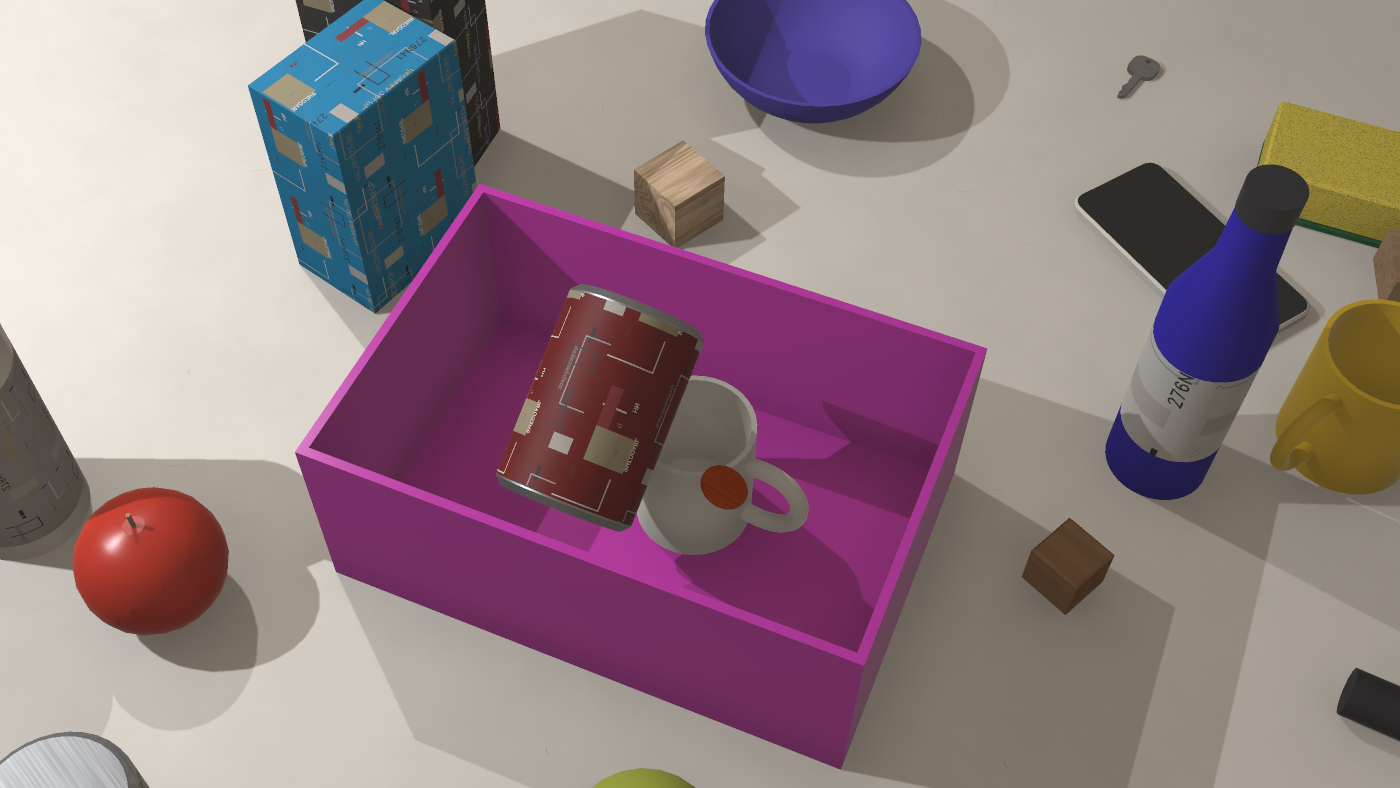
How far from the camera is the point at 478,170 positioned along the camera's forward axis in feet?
3.491

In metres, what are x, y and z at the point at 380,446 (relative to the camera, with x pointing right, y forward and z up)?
(-0.177, 0.868, -0.029)

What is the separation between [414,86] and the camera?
2.957ft

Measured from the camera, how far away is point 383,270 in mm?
971

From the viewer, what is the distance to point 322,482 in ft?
2.615

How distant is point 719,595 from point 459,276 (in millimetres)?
233

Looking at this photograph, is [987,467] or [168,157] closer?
[987,467]

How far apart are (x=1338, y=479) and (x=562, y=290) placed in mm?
467

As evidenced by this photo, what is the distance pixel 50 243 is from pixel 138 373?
0.430ft

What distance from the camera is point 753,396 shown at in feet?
3.075

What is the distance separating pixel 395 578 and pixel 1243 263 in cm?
47.0

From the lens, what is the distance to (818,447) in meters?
0.931

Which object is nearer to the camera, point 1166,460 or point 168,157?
point 1166,460

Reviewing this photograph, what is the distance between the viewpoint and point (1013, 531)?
90.2cm

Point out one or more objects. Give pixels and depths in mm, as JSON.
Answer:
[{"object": "mug", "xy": [697, 447], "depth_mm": 911}, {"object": "can", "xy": [600, 407], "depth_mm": 768}]

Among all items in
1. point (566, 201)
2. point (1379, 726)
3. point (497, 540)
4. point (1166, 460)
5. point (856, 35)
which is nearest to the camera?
point (497, 540)

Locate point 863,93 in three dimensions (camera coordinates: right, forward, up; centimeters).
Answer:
(11.5, 110.5, 21.2)

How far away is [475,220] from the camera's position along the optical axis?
0.891m
